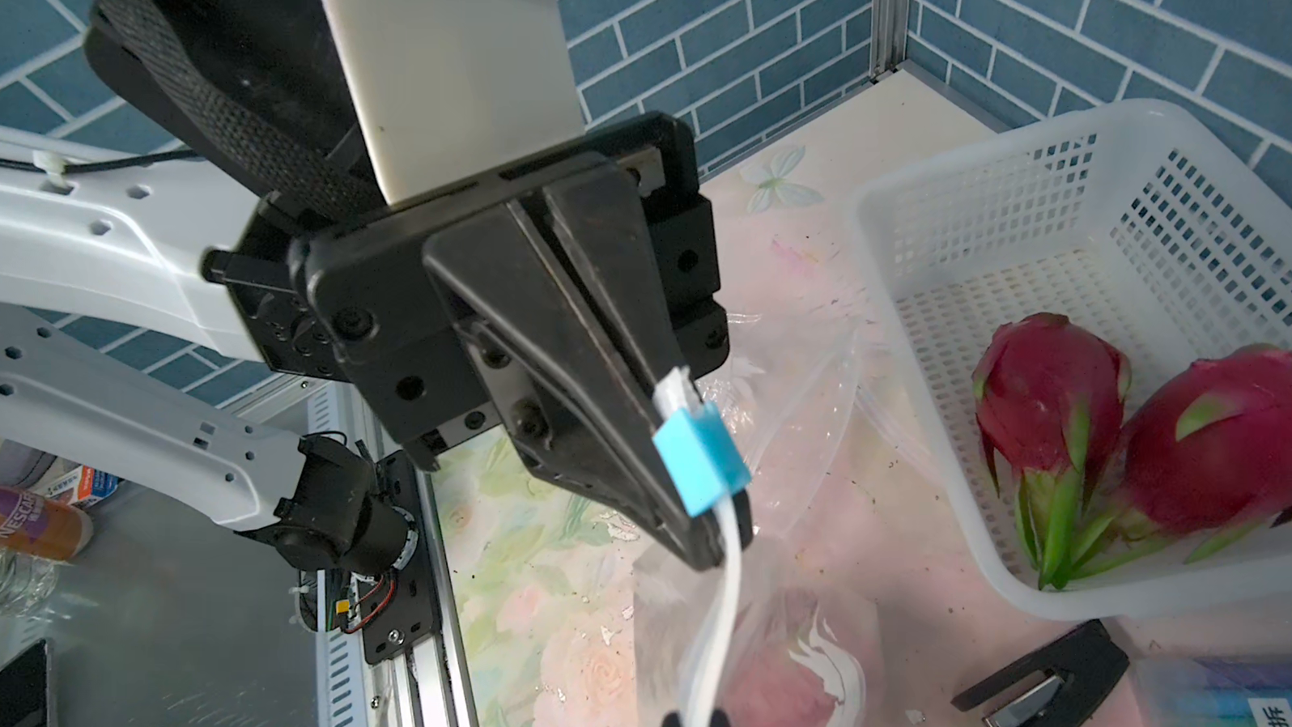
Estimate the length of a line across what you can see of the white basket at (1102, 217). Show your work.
True span ≈ 35.4 cm
Edge pixels: (1084, 111), (1249, 596)
Apparent span = √((1249 − 1084)² + (596 − 111)²) = 512 px
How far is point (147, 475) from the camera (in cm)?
33.4
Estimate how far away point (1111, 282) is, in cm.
48.4
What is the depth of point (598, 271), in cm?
10.8
